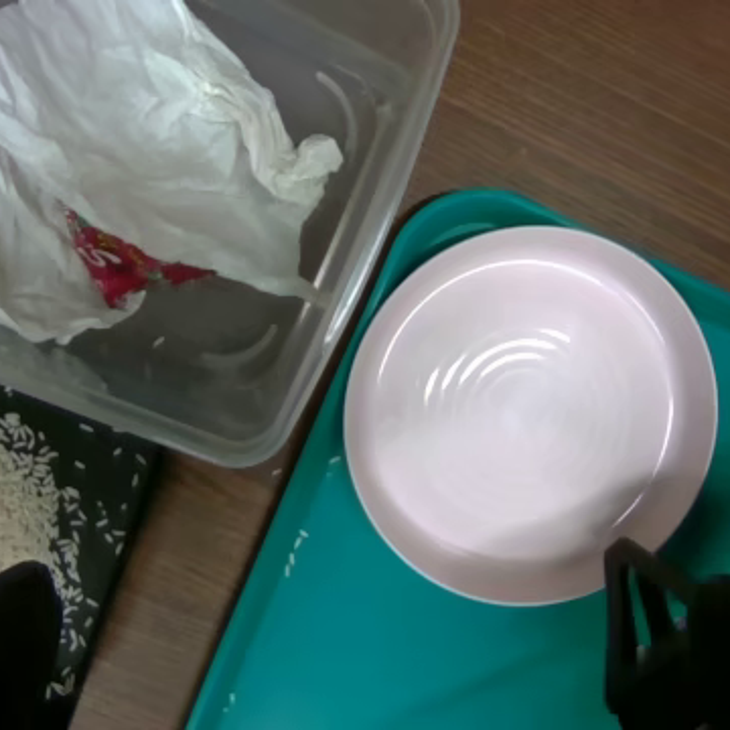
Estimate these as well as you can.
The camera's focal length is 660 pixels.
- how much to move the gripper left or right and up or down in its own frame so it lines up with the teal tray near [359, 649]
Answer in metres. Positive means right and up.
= -0.010, -0.212
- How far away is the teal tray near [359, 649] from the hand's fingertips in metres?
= 0.274
